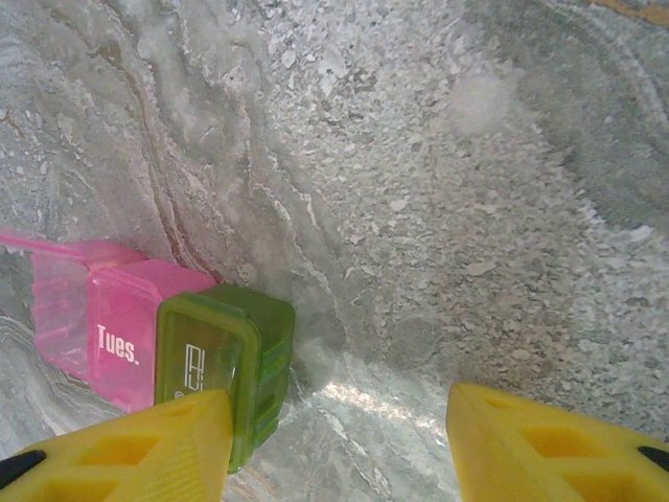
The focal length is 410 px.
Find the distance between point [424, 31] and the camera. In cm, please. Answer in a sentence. The distance between the camera and point [424, 31] comes out to 8.6 centimeters.
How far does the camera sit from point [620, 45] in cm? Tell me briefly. From the lens, point [620, 45] is about 7.2 centimeters away.
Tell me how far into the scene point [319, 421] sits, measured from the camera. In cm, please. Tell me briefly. By my estimate, point [319, 421] is 11.4 centimeters from the camera.
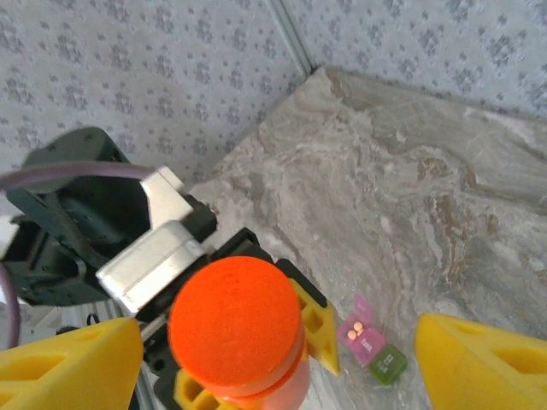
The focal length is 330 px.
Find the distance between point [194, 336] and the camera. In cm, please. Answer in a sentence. The distance between the camera and point [194, 336] comes out to 11.9 centimeters.
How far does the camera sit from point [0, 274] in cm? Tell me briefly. From the lens, point [0, 274] is about 22.7 centimeters away.
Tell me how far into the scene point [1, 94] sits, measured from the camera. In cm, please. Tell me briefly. By my estimate, point [1, 94] is 57.9 centimeters from the camera.
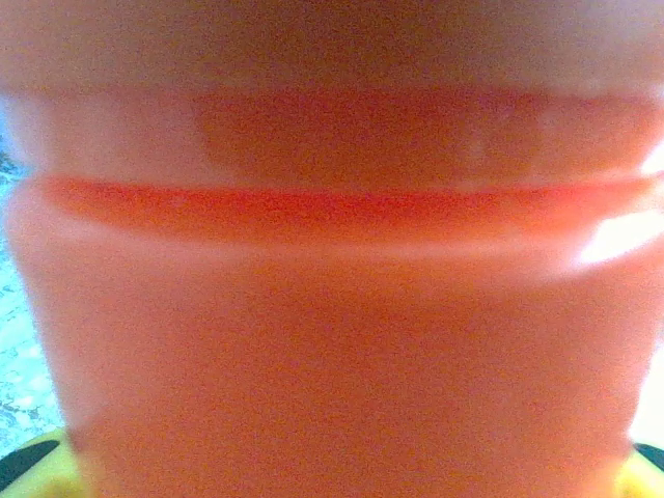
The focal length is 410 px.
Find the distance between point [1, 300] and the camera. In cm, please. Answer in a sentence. The distance between the camera and point [1, 300] comes out to 40.0 centimeters.
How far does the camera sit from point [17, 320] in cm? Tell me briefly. From the lens, point [17, 320] is about 38.8 centimeters away.
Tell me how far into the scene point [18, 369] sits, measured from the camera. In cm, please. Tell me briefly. By my estimate, point [18, 369] is 35.3 centimeters from the camera.
